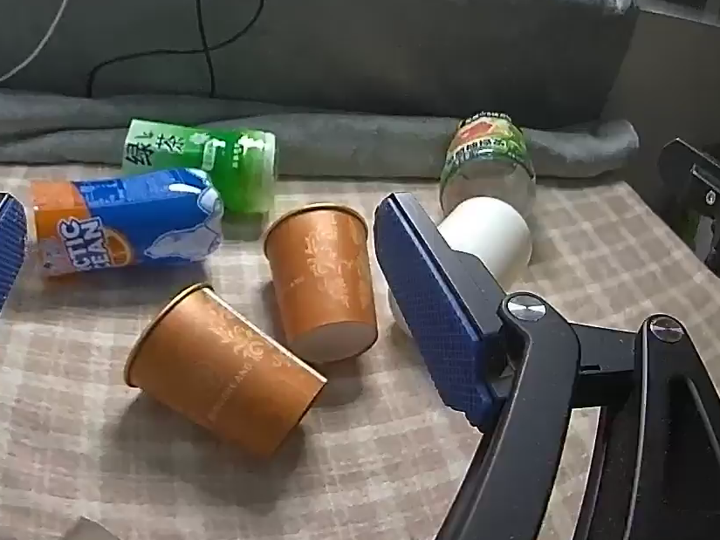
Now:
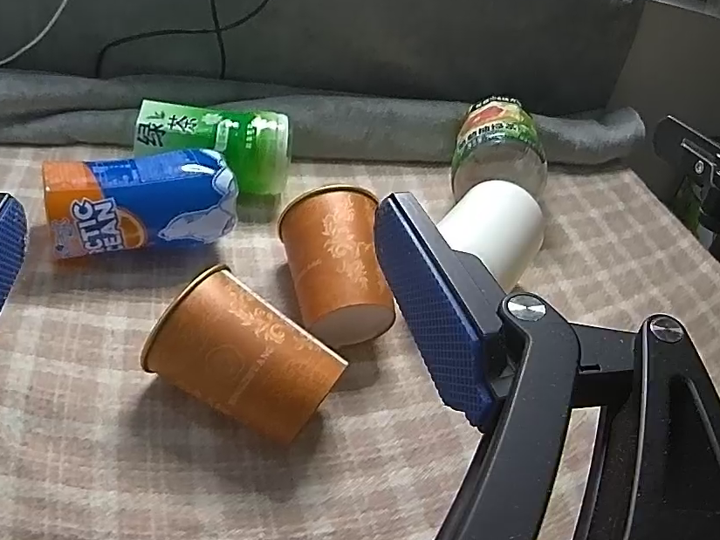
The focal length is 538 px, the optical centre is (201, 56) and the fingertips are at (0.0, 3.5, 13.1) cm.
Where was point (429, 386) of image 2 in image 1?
[419, 396]
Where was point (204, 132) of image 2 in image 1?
[191, 151]
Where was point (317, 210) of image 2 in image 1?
[300, 228]
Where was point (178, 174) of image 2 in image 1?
[164, 194]
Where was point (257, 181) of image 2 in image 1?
[243, 200]
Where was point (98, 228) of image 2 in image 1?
[85, 247]
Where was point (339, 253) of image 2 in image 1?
[321, 271]
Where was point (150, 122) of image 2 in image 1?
[138, 142]
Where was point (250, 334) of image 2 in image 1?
[228, 351]
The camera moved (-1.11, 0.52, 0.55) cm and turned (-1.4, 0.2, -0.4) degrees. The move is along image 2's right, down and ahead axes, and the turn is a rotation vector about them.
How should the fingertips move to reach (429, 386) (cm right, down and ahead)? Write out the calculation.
Match in image 1: (419, 396)
Lens distortion: too large to triangulate
Depth ≈ 24.7 cm
Right of the camera ≈ 13.2 cm
Down from the camera ≈ 19.1 cm
Offset = (right, down, depth) - fingertips = (13.2, 19.1, 24.7) - (0.0, 3.5, 13.1) = (13.2, 15.6, 11.6) cm
Between the fingers? no
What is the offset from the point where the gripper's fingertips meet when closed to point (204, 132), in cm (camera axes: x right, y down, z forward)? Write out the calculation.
Match in image 1: (191, 151)
Lens distortion: small
Corrected for the turn = (191, 151) rotated by (1.4, -0.2, 0.4) degrees = (189, 137)
Shift in x = 189 - 204 = -15 px
Pixels from centre = 189 - 201 = -12 px
Depth = (focal length * move right - pixels from centre * move ahead) / shift = (538 * (-1.11) - (-12) * 0.55) / (-15) = (-597.18 - (-6.6)) / (-15) = -590.58 / (-15) = 39.4 cm
Right of the camera = (x - centre x) * depth / focal length = (204 - 201) * 39.4 / 538 = 0.2 cm
Down from the camera = (y - centre y) * depth / focal length = (132 - 56) * 39.4 / 538 = 5.6 cm
Offset = (right, down, depth) - fingertips = (0.2, 5.6, 39.4) - (0.0, 3.5, 13.1) = (0.2, 2.1, 26.3) cm
Between the fingers? no
